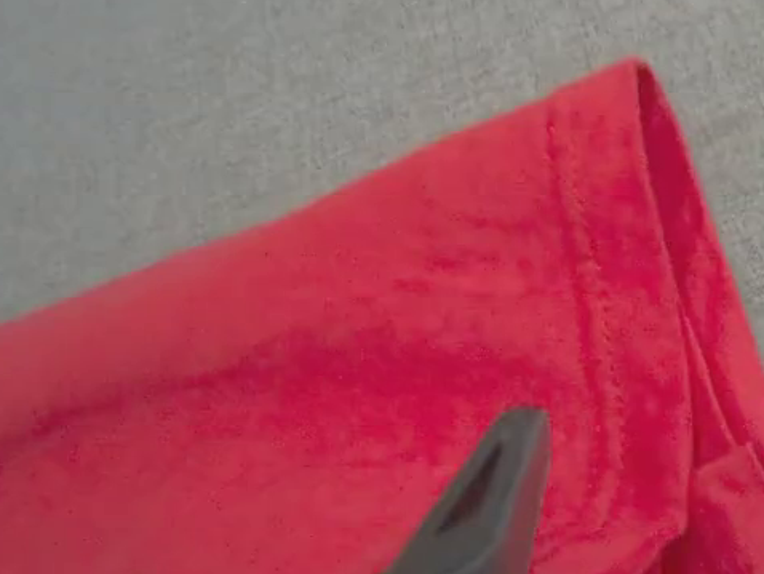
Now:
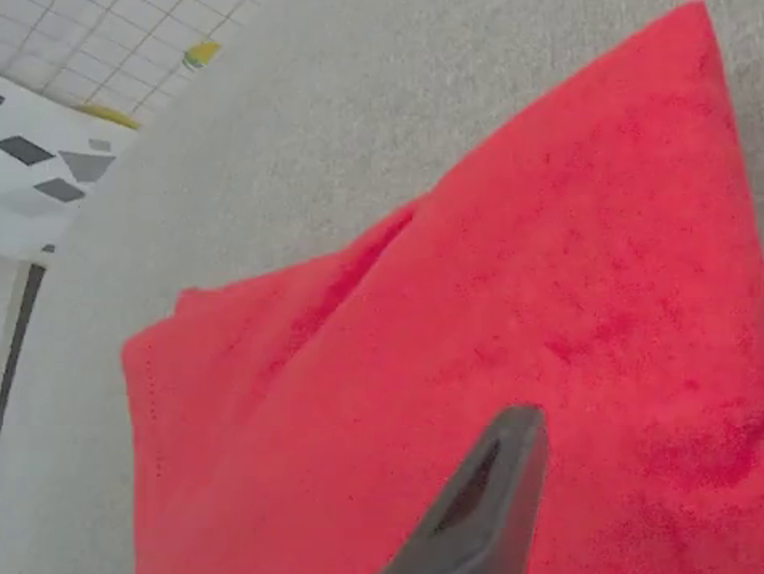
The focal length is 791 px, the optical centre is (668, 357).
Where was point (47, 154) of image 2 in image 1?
out of view
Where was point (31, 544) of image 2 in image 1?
out of view
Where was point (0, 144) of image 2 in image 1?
out of view
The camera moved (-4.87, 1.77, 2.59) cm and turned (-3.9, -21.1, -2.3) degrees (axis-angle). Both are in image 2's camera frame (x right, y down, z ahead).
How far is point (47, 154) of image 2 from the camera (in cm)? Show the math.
In image 1: out of view, so can't triangulate
Depth: about 125.4 cm
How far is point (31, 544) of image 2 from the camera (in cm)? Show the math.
In image 1: out of view, so can't triangulate
Depth: about 36.7 cm
